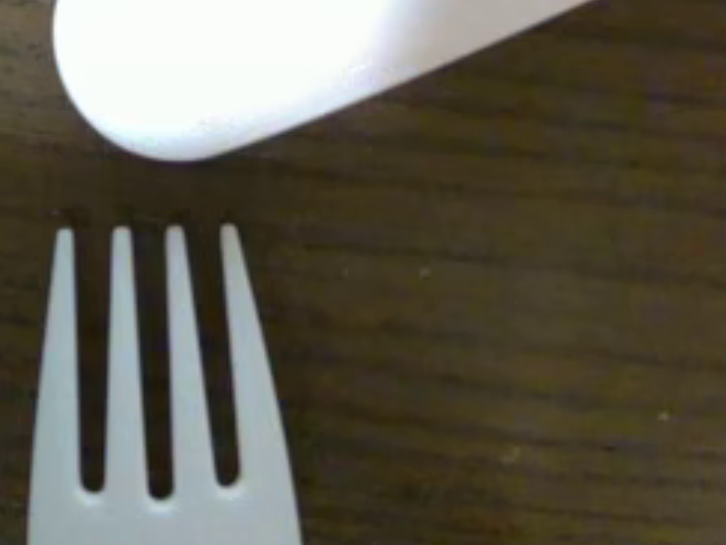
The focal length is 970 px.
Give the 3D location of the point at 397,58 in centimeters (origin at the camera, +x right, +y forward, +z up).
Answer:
(0.3, 9.2, 1.9)

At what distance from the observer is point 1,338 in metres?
0.088

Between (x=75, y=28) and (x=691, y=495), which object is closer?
(x=75, y=28)

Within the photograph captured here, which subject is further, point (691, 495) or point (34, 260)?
point (691, 495)

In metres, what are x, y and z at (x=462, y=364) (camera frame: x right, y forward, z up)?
(0.009, 0.100, -0.009)

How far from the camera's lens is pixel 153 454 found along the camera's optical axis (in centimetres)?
9.1

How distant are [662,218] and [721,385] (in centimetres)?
1.8

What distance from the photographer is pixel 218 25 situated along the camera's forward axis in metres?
0.087

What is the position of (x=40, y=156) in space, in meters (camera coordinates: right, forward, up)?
(-0.030, 0.087, 0.011)

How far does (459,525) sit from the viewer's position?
0.335ft

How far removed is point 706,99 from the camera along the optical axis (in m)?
0.103

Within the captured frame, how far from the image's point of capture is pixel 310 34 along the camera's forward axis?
0.090 m

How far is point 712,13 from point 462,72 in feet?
0.080

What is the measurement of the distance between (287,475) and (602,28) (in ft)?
0.169

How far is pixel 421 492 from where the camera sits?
0.101 m

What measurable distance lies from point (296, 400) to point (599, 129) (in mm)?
39

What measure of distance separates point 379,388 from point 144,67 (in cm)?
3.9

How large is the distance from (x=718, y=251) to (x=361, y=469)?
41 millimetres

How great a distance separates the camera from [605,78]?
100mm

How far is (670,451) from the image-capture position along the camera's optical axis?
10.7 cm
